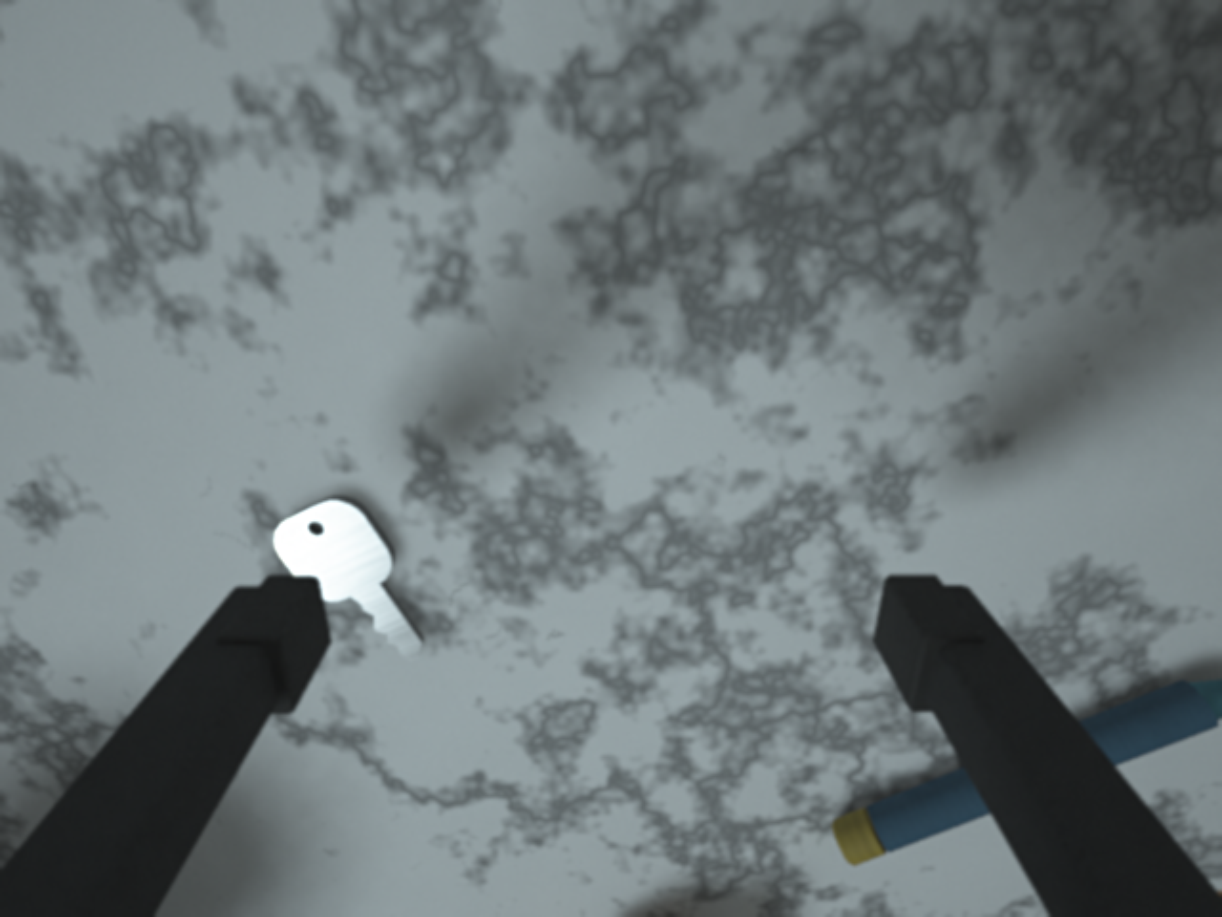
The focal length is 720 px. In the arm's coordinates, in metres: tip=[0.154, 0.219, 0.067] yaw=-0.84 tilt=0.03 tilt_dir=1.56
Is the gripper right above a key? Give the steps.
Key: at (350, 562)
Going straight down, the gripper lands at: (606, 527)
Offset right in the image ≈ -0.057 m
Offset up in the image ≈ -0.008 m
Image right, in the arm's axes = (cos(yaw), sin(yaw)) = (cos(-0.84), sin(-0.84)) = (0.667, -0.745)
Image up, in the arm's axes = (-sin(yaw), cos(yaw)) = (0.745, 0.667)
Move = offset right × image right + offset up × image up = -0.057 × (0.667, -0.745) + (-0.008) × (0.745, 0.667) = (-0.044, 0.037) m
Goal = tip + move = (0.154, 0.219) + (-0.044, 0.037) = (0.110, 0.256) m
Length of the move = √((-0.044)² + 0.037²) = 0.057 m
Lined up (within 0.02 m)? 0.057 ≥ 0.02, so no
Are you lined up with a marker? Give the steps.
Marker: at (961, 803)
Going straight down, the gripper lands at: (606, 527)
Offset right in the image ≈ 0.087 m
Offset up in the image ≈ -0.069 m
Image right, in the arm's axes = (cos(yaw), sin(yaw)) = (cos(-0.84), sin(-0.84)) = (0.667, -0.745)
Image up, in the arm's axes = (-sin(yaw), cos(yaw)) = (0.745, 0.667)
Move = offset right × image right + offset up × image up = 0.087 × (0.667, -0.745) + (-0.069) × (0.745, 0.667) = (0.007, -0.111) m
Goal = tip + move = (0.154, 0.219) + (0.007, -0.111) = (0.161, 0.108) m
Length of the move = √(0.007² + (-0.111)²) = 0.111 m
Lined up (within 0.02 m)? 0.111 ≥ 0.02, so no
